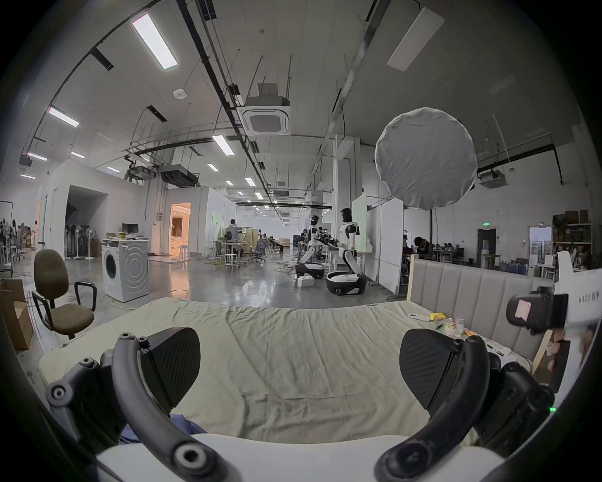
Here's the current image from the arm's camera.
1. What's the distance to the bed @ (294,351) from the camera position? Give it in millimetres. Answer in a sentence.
Seen from the camera, the bed @ (294,351) lies at a depth of 664mm.
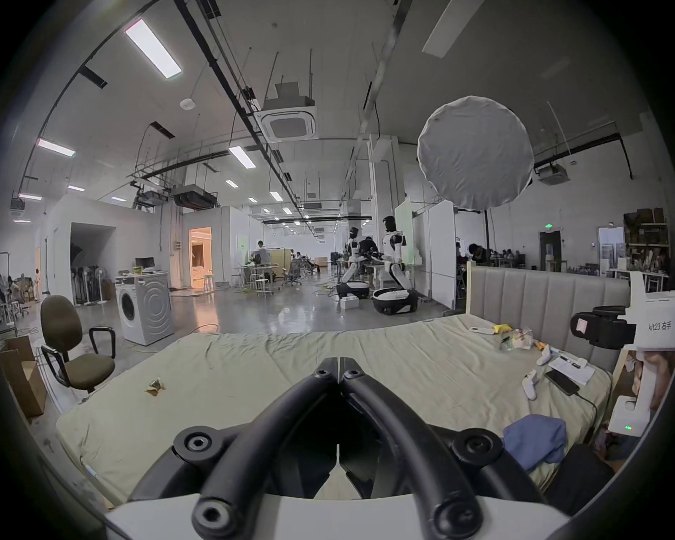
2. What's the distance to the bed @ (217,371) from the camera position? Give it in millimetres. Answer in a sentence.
Seen from the camera, the bed @ (217,371) lies at a depth of 687mm.
